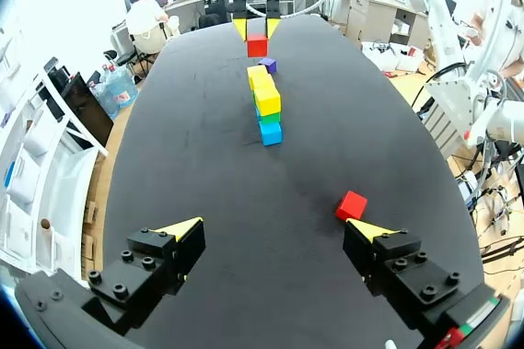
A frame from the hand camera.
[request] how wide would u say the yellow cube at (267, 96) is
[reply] 34 millimeters
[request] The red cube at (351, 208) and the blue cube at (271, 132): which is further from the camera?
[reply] the blue cube
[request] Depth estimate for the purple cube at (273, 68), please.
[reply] 432 millimeters
